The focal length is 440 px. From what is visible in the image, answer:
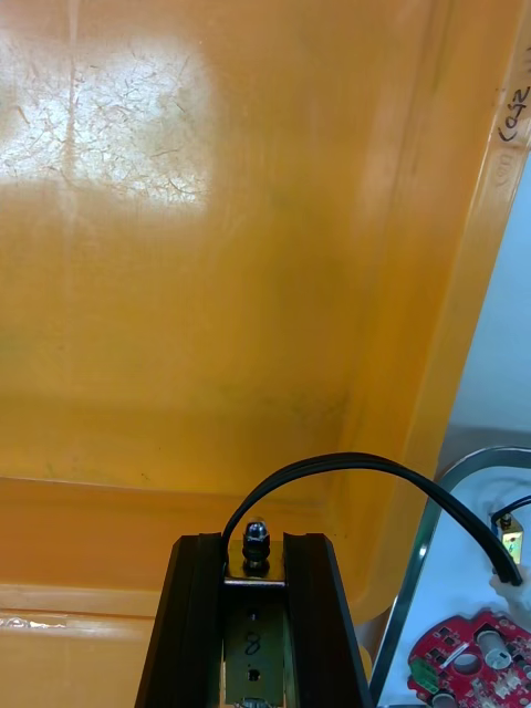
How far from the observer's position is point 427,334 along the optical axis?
16.6 cm

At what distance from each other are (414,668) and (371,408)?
223 mm

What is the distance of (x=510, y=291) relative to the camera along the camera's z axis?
22.9 centimetres

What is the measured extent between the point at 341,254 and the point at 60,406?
168mm

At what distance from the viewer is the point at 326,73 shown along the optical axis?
0.191 metres

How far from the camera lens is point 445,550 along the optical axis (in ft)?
0.908

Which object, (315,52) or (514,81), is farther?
(315,52)

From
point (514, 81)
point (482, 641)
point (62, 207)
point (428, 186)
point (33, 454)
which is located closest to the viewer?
point (514, 81)

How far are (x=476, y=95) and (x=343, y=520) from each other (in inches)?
8.06

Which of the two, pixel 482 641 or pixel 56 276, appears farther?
pixel 482 641

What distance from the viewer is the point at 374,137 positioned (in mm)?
200

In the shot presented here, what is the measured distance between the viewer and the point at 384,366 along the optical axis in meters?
0.204

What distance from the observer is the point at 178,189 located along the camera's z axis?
0.664 feet

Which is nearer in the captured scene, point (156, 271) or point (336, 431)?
point (156, 271)

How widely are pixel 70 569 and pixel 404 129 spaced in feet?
0.830

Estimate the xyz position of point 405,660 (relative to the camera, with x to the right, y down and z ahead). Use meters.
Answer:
(0.107, 0.226, 0.305)

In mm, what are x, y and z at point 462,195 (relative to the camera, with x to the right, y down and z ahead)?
(73, -52, 152)

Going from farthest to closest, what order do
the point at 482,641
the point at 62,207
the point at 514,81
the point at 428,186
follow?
the point at 482,641 > the point at 62,207 > the point at 428,186 > the point at 514,81

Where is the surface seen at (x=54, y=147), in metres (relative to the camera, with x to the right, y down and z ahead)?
(-0.090, -0.088, 0.194)

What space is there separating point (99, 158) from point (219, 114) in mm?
58

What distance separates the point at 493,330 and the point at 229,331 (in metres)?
0.144

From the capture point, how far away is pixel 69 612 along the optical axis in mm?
193

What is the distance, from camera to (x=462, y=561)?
0.281 meters
